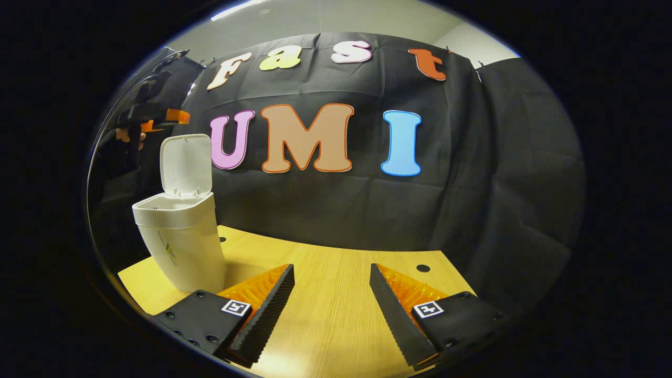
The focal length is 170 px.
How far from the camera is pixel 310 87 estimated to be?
0.55 m

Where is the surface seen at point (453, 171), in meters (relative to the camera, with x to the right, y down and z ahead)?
(0.496, -0.155, 0.565)

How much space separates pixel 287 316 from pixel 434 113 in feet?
2.97

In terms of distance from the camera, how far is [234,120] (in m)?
0.61

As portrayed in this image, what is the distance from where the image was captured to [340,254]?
630 mm

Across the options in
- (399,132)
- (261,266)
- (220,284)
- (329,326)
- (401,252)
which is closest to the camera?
(329,326)

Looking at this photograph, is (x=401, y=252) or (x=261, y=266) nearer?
(x=261, y=266)

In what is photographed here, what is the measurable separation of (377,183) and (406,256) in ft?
1.14

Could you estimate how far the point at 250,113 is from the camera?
59.7 centimetres

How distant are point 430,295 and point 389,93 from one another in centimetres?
74.5

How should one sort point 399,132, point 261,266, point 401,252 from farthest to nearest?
1. point 401,252
2. point 399,132
3. point 261,266

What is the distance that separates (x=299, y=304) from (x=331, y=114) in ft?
2.30

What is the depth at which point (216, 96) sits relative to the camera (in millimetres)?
598

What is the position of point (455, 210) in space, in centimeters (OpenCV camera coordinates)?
(52.9, 2.5, 59.9)

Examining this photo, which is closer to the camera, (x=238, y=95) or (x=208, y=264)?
(x=208, y=264)

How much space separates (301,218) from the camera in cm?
69.8

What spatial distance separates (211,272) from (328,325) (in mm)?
292

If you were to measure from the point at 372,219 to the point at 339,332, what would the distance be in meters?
0.49

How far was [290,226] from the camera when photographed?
2.343 feet

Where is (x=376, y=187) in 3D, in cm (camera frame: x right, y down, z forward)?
(16.8, -7.7, 62.9)

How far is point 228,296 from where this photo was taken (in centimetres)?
8.0

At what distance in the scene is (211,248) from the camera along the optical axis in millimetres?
310

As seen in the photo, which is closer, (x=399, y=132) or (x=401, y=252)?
(x=399, y=132)
